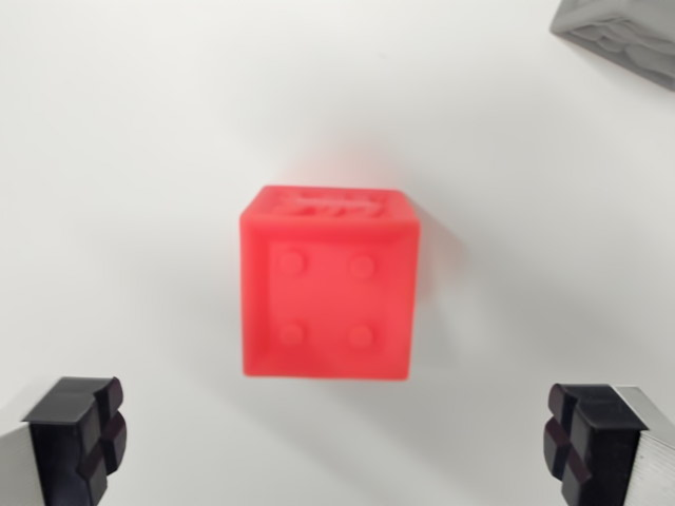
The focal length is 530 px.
Q: When you look at this photo, can you tell me which of the two, point (464, 181) or point (275, 463), is positioned farther away from the camera that took it?
A: Point (275, 463).
Q: Tell me the distance from the viewpoint to point (466, 60).
A: I'd say 194 millimetres.
Q: Which one's nearer, point (597, 55) or point (199, 347)?
A: Point (597, 55) is nearer.
Q: Please compute the straight-line distance between point (621, 285) and point (137, 245).
A: My estimate is 196 millimetres.
Q: From the camera, how far is point (621, 285)?
A: Approximately 219 millimetres.
Q: Looking at this photo, what's the depth of point (137, 245)?
A: About 214 millimetres.
Q: How far are point (464, 181) and point (597, 55) from each other?
A: Approximately 64 millimetres.
